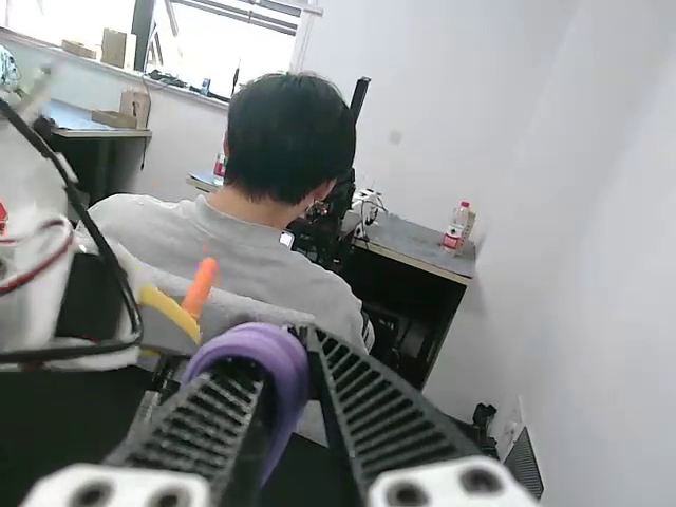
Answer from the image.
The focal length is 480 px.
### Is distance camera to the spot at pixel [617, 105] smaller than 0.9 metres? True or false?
false

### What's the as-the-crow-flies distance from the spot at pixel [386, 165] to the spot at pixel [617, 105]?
I get 0.85 metres.

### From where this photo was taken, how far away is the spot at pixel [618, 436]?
I'd estimate 0.95 metres.

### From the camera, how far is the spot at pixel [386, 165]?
About 2.03 metres from the camera.

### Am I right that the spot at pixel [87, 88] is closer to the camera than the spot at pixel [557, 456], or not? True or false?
false

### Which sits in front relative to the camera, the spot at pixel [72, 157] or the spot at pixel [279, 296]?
That's the spot at pixel [279, 296].

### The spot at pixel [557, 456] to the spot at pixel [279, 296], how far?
It's about 0.93 metres.

